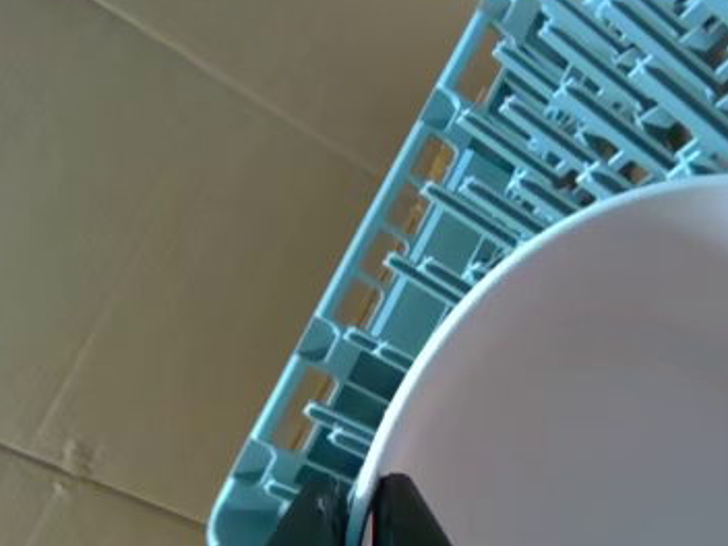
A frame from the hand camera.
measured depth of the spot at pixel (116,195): 58 centimetres
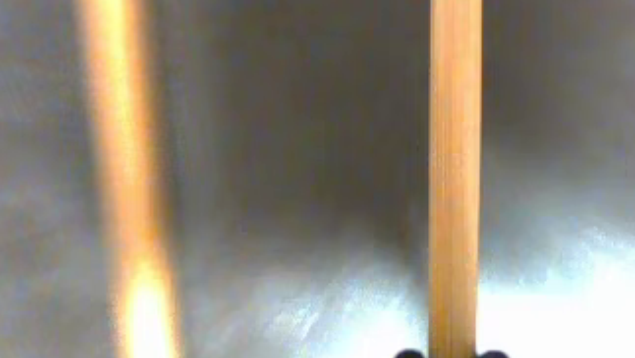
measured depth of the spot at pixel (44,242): 13 centimetres
